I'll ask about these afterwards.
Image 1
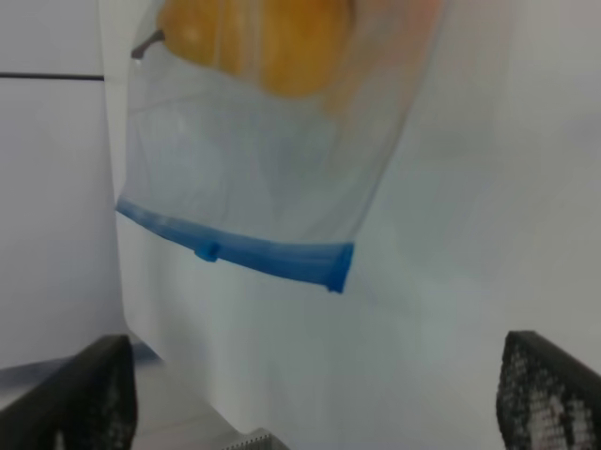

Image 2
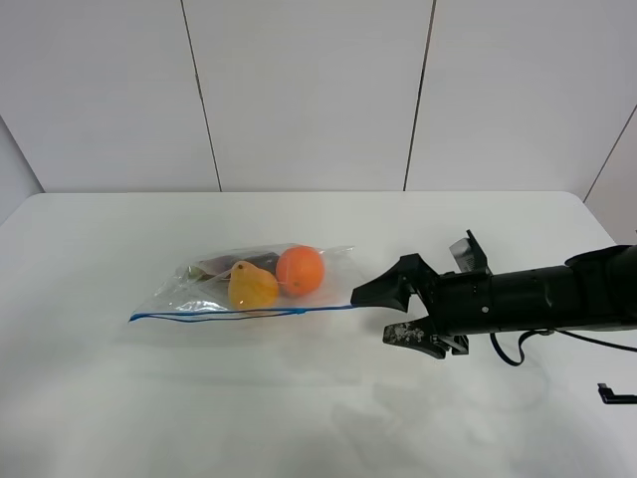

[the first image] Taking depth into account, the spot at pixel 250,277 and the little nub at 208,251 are 23.3 cm apart.
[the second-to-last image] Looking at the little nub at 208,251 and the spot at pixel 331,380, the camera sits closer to the little nub at 208,251.
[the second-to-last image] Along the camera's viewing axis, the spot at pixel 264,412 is 42.0 cm out.
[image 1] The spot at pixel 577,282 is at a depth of 20.1 cm.
